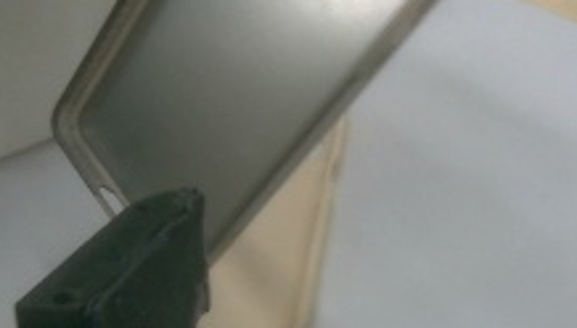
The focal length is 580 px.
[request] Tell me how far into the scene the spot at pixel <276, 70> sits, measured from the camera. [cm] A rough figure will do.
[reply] 17
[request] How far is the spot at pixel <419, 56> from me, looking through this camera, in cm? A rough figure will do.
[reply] 38
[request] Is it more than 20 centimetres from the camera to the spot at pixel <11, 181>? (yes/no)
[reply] yes
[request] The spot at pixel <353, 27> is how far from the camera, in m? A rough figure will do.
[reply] 0.15
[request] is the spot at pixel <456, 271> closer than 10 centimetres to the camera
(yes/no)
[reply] no
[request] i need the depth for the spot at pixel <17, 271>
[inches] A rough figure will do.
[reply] 11
